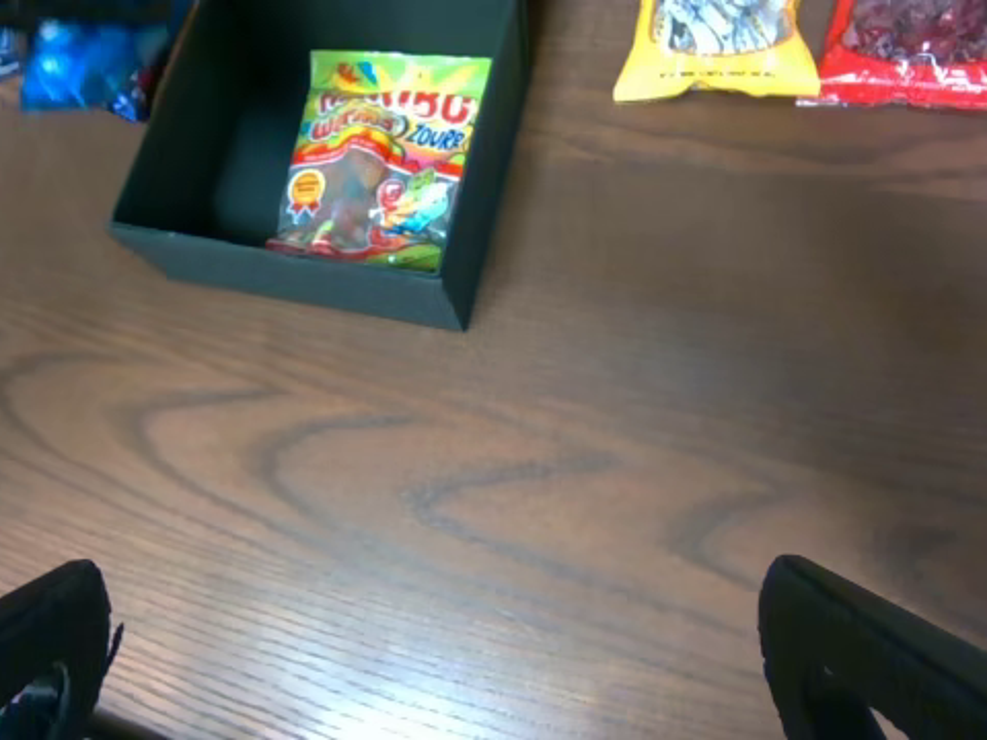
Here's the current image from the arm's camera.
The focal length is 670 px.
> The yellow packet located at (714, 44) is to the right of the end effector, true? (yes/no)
Yes
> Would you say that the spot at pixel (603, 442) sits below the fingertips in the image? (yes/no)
No
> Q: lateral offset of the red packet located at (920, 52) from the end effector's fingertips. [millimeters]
Right by 270 mm
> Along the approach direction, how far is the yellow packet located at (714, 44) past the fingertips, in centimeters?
About 36.0 cm
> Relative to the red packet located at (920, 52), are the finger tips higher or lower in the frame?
Lower
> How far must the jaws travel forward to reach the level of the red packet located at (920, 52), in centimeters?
About 33.2 cm
